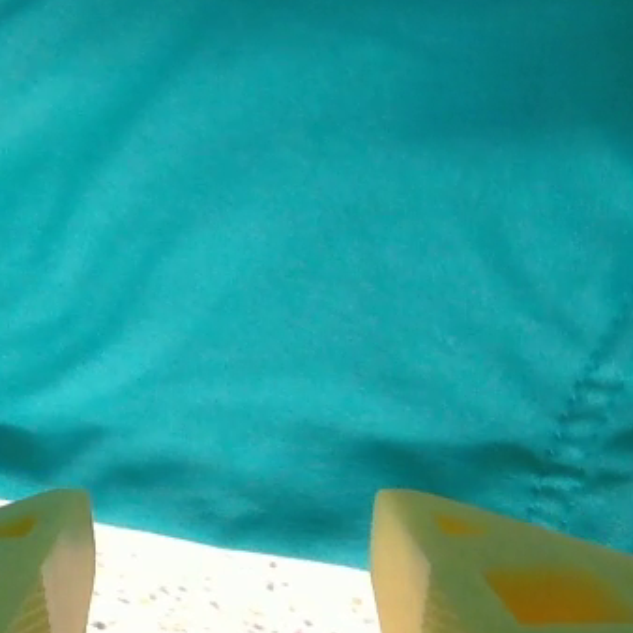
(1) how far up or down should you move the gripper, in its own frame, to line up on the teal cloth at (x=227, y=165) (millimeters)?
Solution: up: 22 mm
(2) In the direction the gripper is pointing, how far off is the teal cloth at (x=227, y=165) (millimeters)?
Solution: 73 mm
